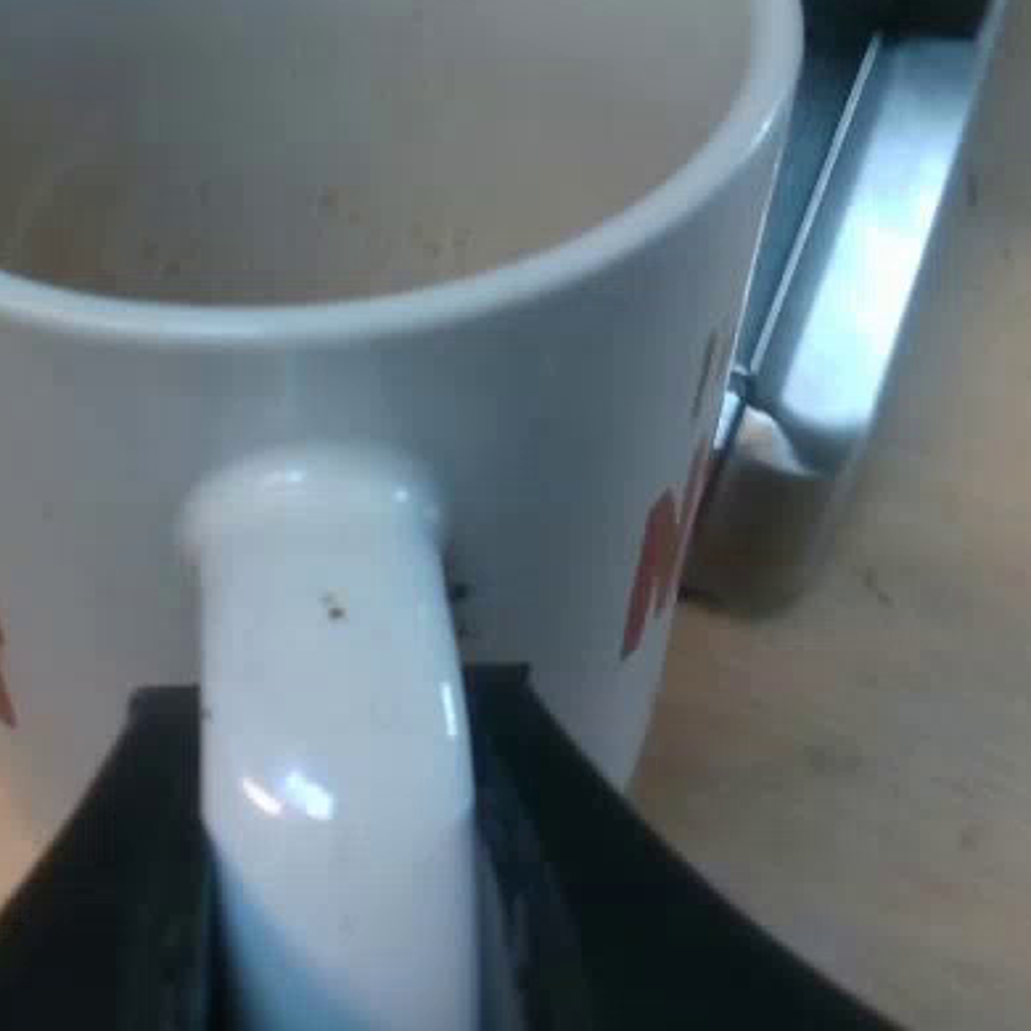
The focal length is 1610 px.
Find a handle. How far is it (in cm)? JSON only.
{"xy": [334, 715], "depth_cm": 9.3}
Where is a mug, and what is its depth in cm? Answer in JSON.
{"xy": [276, 144], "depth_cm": 17.8}
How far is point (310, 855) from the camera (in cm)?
8.8
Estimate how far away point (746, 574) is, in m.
0.330
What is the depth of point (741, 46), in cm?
13.0
